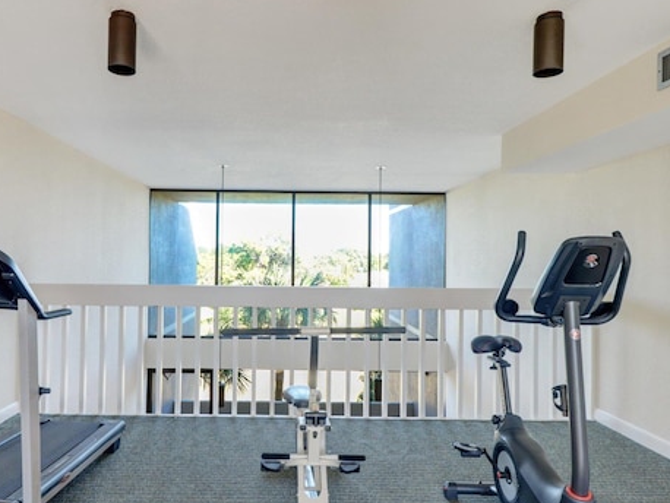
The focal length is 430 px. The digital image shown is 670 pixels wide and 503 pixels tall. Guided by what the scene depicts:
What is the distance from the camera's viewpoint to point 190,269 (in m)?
6.97

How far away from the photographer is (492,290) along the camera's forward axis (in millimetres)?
3441

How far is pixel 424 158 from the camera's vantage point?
15.6 feet

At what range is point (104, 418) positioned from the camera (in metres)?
3.01

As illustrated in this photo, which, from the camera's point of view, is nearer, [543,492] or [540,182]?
[543,492]

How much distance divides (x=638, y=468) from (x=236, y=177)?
482cm

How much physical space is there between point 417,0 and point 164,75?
1454mm

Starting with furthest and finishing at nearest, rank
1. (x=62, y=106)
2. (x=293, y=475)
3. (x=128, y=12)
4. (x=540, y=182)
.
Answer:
(x=540, y=182)
(x=62, y=106)
(x=293, y=475)
(x=128, y=12)

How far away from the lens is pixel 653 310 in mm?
3062

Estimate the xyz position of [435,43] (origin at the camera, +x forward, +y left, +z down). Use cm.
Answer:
(216, -47, -101)

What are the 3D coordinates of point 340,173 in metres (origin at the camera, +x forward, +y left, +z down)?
(5.46, -0.03, -0.98)

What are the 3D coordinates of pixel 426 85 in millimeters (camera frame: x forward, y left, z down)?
(2697, -533, -1005)

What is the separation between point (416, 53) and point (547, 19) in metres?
0.60

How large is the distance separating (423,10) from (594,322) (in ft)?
4.77

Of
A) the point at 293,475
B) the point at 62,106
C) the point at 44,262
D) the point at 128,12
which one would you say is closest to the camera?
the point at 128,12

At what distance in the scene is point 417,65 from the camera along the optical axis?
7.88 ft

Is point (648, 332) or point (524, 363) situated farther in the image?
point (524, 363)

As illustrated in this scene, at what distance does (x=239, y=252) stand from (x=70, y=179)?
3352 mm

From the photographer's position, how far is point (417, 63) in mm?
2385

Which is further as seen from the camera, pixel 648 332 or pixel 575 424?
pixel 648 332

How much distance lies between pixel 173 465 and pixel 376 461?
1205 millimetres

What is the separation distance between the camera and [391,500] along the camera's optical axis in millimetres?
2212

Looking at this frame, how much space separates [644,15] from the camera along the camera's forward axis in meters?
1.99
